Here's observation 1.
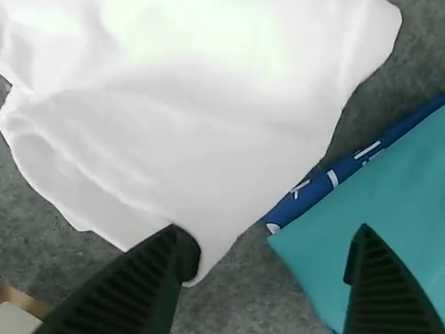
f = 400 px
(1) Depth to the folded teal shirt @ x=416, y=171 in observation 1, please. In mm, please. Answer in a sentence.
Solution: The scene depth at the folded teal shirt @ x=416, y=171 in observation 1 is 241 millimeters.
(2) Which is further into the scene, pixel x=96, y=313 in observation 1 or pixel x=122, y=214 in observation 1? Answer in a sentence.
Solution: Of pixel x=96, y=313 in observation 1 and pixel x=122, y=214 in observation 1, the camera is farther from pixel x=122, y=214 in observation 1.
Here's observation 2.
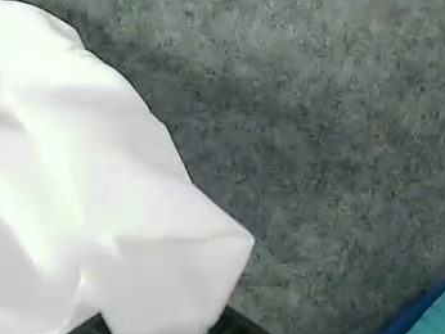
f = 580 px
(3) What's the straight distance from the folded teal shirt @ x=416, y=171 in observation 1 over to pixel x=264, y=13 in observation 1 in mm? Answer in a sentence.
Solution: The folded teal shirt @ x=416, y=171 in observation 1 and pixel x=264, y=13 in observation 1 are 129 millimeters apart.
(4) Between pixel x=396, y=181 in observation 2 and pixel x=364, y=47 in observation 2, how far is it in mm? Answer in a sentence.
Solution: The estimated distance from pixel x=396, y=181 in observation 2 to pixel x=364, y=47 in observation 2 is 62 millimeters.
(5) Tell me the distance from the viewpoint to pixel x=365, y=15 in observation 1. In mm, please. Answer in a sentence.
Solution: From the lens, pixel x=365, y=15 in observation 1 is about 216 millimeters away.
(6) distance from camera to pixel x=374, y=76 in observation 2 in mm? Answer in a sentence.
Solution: From the look of it, pixel x=374, y=76 in observation 2 is 260 millimeters from the camera.
